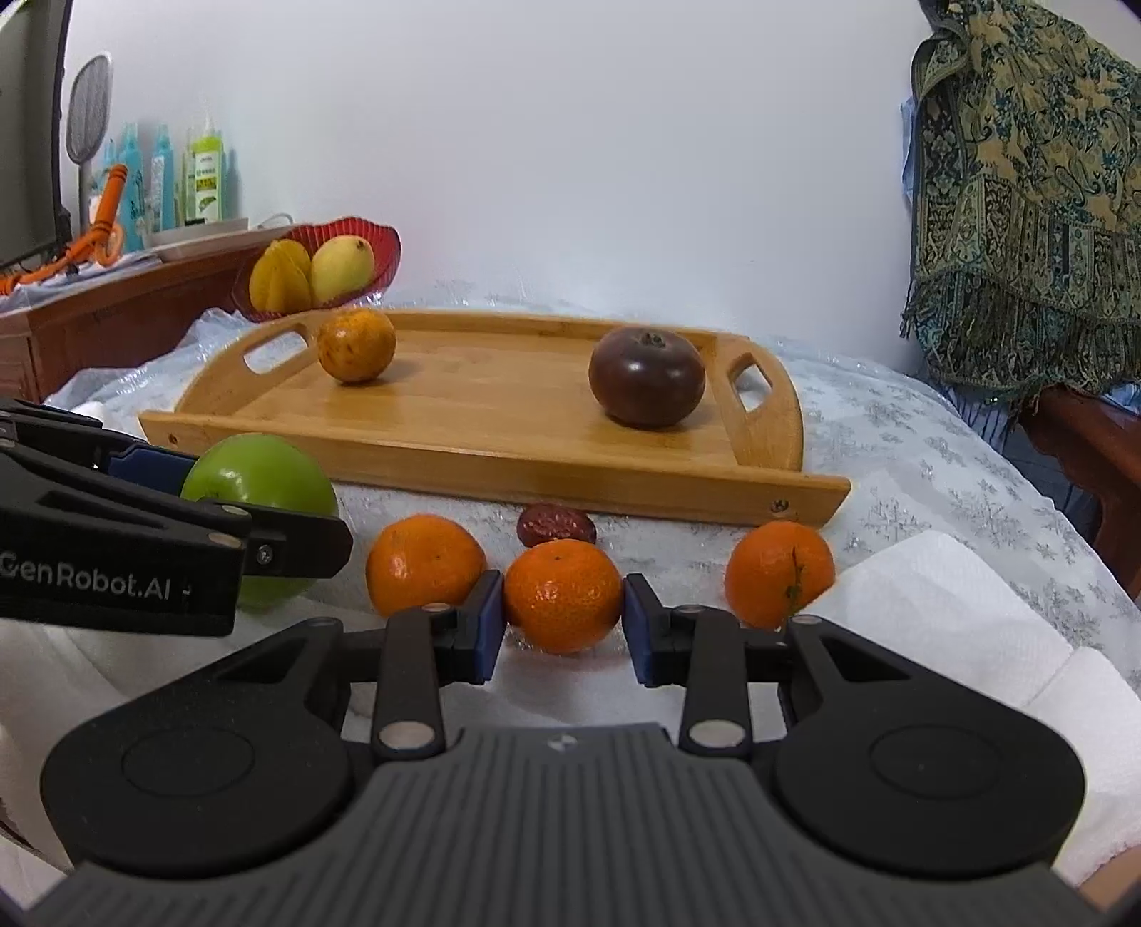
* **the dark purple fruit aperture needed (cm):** 6.4
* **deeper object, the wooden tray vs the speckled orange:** speckled orange
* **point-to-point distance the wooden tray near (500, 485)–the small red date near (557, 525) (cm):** 4.0
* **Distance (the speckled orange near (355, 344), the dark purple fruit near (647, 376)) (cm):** 17.9
